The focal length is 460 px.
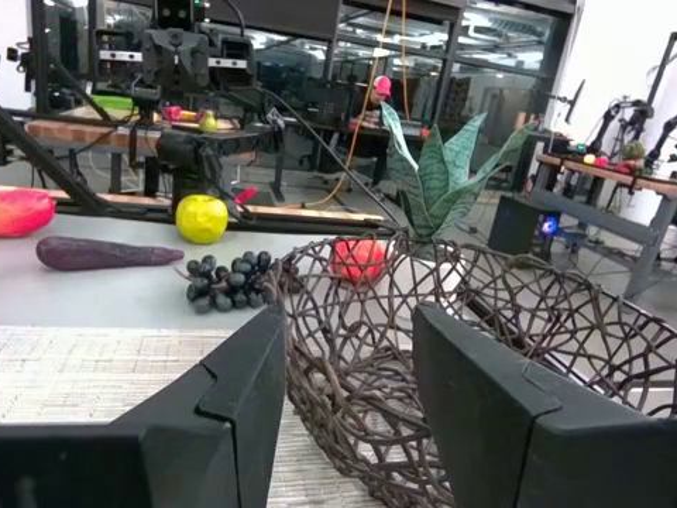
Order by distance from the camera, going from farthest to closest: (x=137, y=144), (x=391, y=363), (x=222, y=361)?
(x=137, y=144), (x=391, y=363), (x=222, y=361)

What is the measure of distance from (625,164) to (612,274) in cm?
81.1

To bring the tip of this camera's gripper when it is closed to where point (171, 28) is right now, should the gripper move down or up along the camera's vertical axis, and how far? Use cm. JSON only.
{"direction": "up", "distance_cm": 26.9}

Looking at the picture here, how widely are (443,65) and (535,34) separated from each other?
1001 mm

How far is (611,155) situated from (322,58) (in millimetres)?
2649

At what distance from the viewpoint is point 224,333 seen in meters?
0.45

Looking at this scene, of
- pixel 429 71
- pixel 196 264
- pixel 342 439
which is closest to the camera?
pixel 342 439

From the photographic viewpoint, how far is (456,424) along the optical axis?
0.272 ft

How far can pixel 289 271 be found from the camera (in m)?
0.37

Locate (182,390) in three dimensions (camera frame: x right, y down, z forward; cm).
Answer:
(-2.3, 2.0, 6.5)

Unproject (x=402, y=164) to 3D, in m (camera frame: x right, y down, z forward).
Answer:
(0.069, -0.098, 0.505)

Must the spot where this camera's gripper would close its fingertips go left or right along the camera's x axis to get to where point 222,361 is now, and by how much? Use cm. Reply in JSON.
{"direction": "left", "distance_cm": 2.4}

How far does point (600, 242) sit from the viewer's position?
144.37 inches

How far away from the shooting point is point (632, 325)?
37.4 centimetres

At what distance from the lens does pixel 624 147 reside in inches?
135.46

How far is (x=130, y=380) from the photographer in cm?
35.9

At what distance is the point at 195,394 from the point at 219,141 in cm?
68.1

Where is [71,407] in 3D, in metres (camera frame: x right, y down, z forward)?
(-0.193, 0.110, 0.320)

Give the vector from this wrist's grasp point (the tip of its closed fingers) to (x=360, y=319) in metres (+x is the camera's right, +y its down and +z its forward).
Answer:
(0.015, 0.044, 0.331)

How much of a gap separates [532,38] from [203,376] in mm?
5527

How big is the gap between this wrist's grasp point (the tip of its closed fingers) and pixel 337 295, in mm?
323

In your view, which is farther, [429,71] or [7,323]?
[429,71]

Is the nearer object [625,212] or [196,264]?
[196,264]

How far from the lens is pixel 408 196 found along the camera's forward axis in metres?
0.52

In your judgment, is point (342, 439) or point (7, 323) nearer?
point (342, 439)

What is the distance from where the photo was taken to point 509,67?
4793mm

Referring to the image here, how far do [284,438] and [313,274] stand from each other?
0.14 metres
